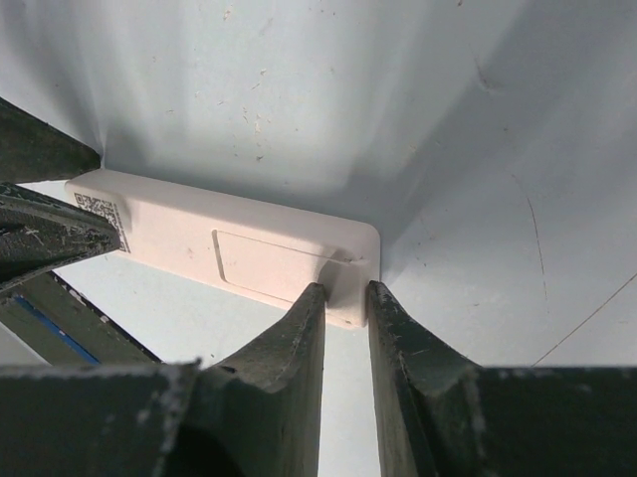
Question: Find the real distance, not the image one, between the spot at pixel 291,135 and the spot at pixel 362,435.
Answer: Roughly 15.3 cm.

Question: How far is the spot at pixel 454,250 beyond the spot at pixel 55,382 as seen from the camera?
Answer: About 10.6 cm.

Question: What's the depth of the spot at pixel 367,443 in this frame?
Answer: Estimated at 21.5 cm.

